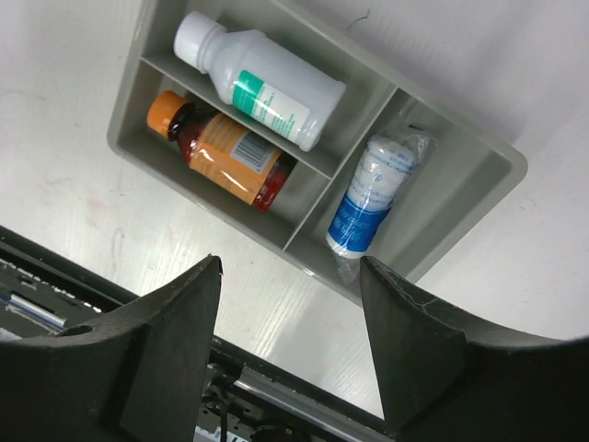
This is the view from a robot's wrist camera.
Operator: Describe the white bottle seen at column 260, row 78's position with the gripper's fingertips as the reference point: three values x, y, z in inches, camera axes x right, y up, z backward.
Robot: [-0.7, 3.8, -1.9]
